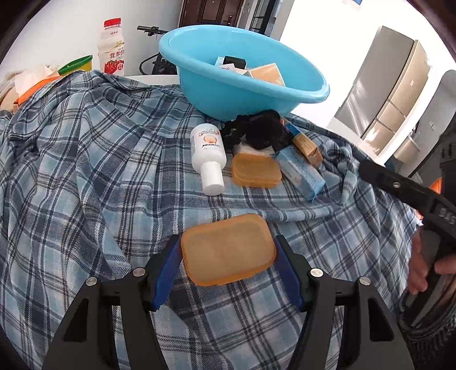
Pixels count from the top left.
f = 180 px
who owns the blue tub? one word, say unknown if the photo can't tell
Unknown

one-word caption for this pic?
Clutter

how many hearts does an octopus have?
An octopus has three hearts.

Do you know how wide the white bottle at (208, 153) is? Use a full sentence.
The estimated width of the white bottle at (208, 153) is 3.8 cm.

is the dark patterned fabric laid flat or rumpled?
Rumpled and wrinkled

